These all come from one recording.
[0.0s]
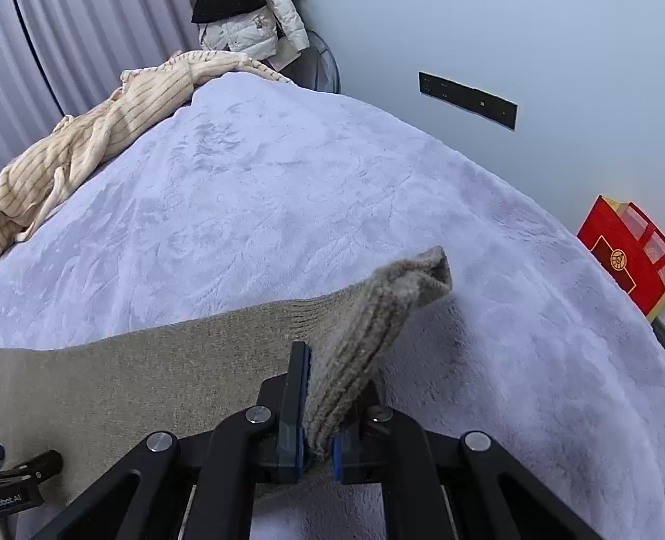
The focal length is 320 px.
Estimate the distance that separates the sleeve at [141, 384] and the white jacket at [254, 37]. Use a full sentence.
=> In the real scene, the sleeve at [141, 384] and the white jacket at [254, 37] are separated by 1.573 m, point to point.
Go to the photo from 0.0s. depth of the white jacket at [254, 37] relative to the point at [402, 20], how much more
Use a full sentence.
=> The white jacket at [254, 37] is more remote from the camera than the point at [402, 20] by 0.314 m.
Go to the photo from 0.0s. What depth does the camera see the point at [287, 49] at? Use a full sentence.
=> The z-distance from the camera to the point at [287, 49] is 1.310 m.
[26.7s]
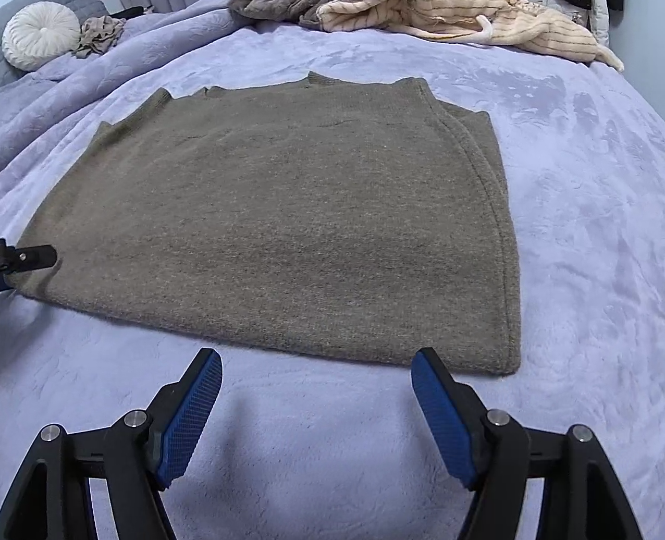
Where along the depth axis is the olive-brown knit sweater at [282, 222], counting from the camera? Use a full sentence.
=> The olive-brown knit sweater at [282, 222] sits 0.199 m from the camera.
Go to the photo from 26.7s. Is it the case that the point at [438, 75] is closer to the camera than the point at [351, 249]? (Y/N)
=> N
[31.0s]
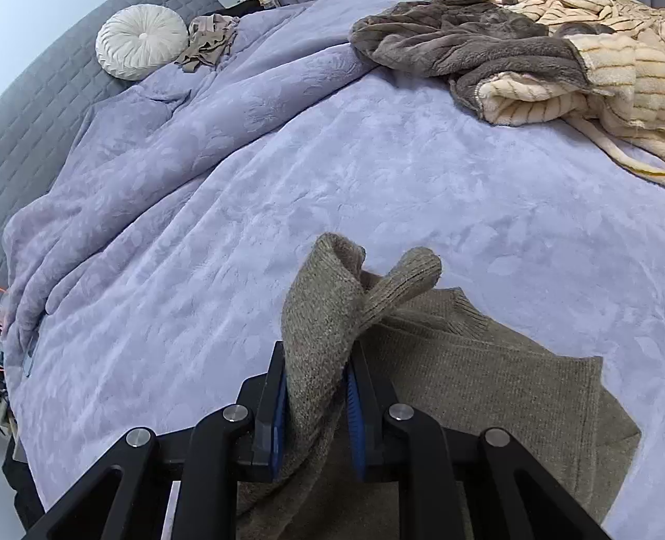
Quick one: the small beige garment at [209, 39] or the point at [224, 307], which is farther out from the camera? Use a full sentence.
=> Of the point at [224, 307] and the small beige garment at [209, 39], the one sitting further away is the small beige garment at [209, 39].
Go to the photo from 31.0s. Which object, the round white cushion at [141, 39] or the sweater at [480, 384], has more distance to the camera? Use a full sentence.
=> Of the round white cushion at [141, 39] and the sweater at [480, 384], the more distant from the viewpoint is the round white cushion.
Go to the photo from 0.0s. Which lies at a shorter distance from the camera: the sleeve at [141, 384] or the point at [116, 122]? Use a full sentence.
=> The nearer to the camera, of the sleeve at [141, 384] and the point at [116, 122], is the sleeve at [141, 384].
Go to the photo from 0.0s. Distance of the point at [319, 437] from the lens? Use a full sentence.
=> Measured from the camera, the point at [319, 437] is 0.072 m away.
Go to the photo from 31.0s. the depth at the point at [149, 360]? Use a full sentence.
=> Looking through the camera, the point at [149, 360] is about 0.324 m away.
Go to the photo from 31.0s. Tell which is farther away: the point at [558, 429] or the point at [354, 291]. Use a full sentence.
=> Between the point at [558, 429] and the point at [354, 291], the object deeper in the scene is the point at [558, 429].
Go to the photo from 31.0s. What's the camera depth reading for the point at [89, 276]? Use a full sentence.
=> The point at [89, 276] lies at roughly 0.439 m from the camera.
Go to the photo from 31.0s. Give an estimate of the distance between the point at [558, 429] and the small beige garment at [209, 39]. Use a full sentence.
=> The Euclidean distance from the point at [558, 429] to the small beige garment at [209, 39] measures 1.244 m.
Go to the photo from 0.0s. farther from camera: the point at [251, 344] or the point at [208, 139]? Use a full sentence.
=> Looking at the point at [251, 344] and the point at [208, 139], the one further back is the point at [208, 139].
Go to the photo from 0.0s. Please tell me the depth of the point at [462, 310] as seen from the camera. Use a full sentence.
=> The point at [462, 310] is at a depth of 0.144 m.
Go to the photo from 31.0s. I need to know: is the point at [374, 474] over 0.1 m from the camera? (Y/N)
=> N
